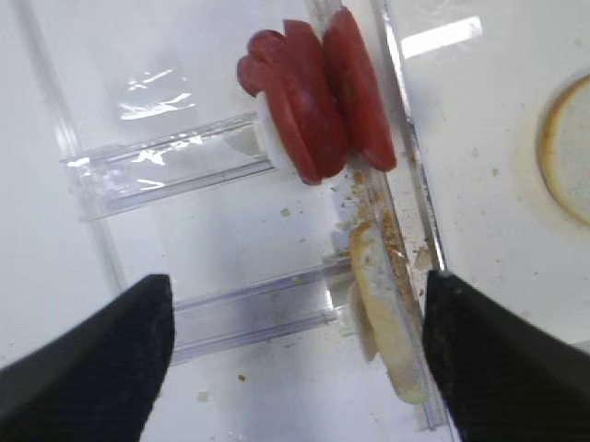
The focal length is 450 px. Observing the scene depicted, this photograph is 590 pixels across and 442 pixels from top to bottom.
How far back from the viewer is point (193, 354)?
0.29 metres

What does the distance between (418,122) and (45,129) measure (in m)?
0.22

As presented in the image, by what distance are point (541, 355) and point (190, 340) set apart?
0.807 ft

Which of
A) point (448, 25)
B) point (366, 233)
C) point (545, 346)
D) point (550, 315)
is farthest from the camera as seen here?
point (550, 315)

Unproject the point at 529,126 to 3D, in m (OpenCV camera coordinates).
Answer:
(0.134, -0.042, 0.261)

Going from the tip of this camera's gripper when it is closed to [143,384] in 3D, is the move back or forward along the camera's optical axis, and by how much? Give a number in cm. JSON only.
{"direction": "back", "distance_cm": 2.0}

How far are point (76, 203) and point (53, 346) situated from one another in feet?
0.72

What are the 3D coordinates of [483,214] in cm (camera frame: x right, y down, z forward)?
(11.1, 0.8, 26.9)

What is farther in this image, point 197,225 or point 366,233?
point 197,225

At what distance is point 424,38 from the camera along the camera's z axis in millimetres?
257

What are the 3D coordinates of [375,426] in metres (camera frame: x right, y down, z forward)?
(0.051, 0.146, 0.292)

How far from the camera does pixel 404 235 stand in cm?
27.5

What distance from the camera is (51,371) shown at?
7.2 cm

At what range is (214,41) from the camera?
0.26 metres

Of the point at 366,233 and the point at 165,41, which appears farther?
the point at 165,41

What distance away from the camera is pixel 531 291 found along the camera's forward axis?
0.900 ft

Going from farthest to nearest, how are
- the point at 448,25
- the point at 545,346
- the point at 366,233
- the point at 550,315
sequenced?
the point at 550,315 → the point at 448,25 → the point at 366,233 → the point at 545,346

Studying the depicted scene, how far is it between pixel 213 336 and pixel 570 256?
22.2 cm

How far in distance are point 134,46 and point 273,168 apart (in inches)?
4.22

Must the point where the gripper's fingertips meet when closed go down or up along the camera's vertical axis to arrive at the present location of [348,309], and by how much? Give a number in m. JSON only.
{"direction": "down", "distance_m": 0.041}

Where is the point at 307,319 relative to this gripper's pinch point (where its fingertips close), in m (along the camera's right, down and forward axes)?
(0.006, 0.048, 0.163)

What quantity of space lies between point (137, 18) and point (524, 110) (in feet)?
0.75

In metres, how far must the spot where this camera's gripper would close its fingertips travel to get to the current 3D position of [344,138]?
0.12

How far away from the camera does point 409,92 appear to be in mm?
261

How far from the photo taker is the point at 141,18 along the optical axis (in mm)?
262

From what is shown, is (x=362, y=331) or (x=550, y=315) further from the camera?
(x=550, y=315)

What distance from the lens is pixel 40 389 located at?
0.07m
